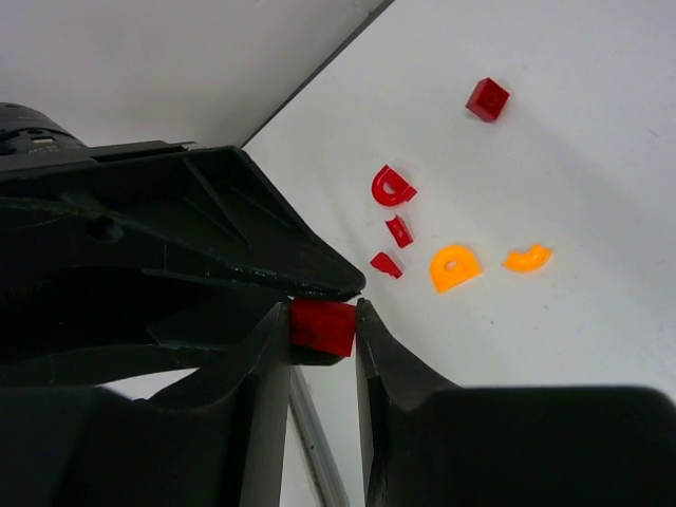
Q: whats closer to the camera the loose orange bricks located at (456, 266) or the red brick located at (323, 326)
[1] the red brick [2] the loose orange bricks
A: 1
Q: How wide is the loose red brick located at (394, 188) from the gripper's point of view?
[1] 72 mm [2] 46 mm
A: 2
